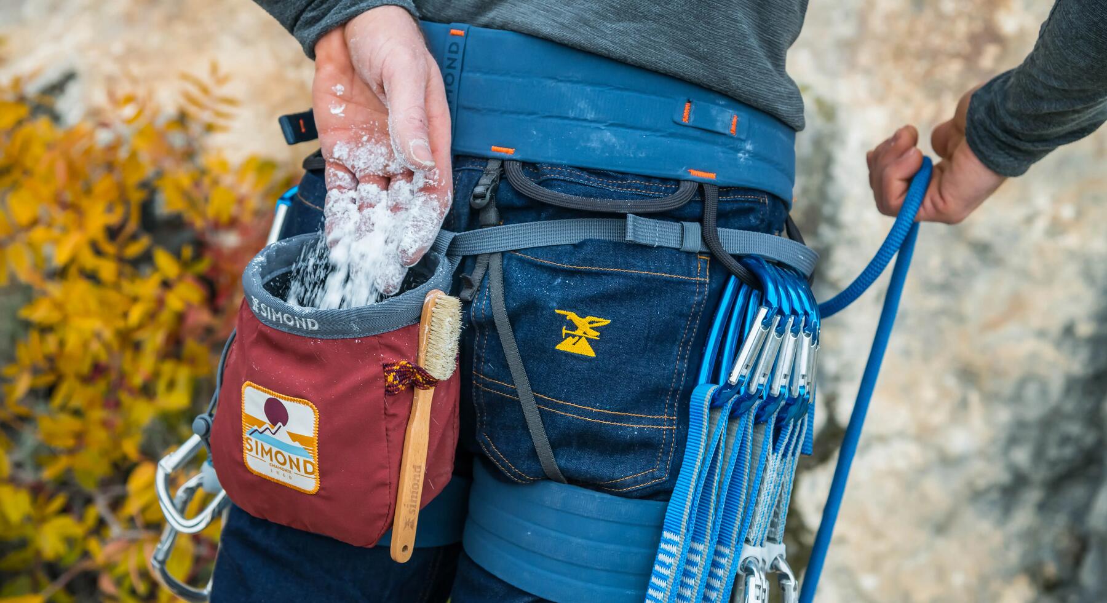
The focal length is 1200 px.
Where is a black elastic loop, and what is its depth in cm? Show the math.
Position in the image: (519, 370)
Edge pixels: (491, 256), (553, 479)
Size in pixels = √((553 − 491)² + (479 − 256)²) = 231 px
Real size ≈ 15.5 cm
Depth = focal length × real size ÷ size in pixels = 1200 × 15.5 ÷ 231 = 80.5 cm
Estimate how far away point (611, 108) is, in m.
0.814
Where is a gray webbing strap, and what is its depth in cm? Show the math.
Position in the image: (629, 233)
Edge pixels: (459, 233), (815, 254)
Size in pixels = √((815 − 459)² + (254 − 233)²) = 357 px
Real size ≈ 24.0 cm
Depth = focal length × real size ÷ size in pixels = 1200 × 24.0 ÷ 357 = 80.7 cm
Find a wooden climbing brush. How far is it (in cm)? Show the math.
Position in the image: (420, 417)
Edge pixels: (398, 559), (444, 293)
Size in pixels = √((444 − 398)² + (559 − 293)²) = 270 px
Real size ≈ 17.2 cm
Depth = focal length × real size ÷ size in pixels = 1200 × 17.2 ÷ 270 = 76.4 cm
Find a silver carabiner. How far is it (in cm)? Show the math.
Position in the image: (170, 501)
Edge pixels: (176, 449), (194, 533)
Size in pixels = √((194 − 176)² + (533 − 449)²) = 86 px
Real size ≈ 6.7 cm
Depth = focal length × real size ÷ size in pixels = 1200 × 6.7 ÷ 86 = 93.5 cm
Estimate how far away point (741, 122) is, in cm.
83.6
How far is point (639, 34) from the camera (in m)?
0.806
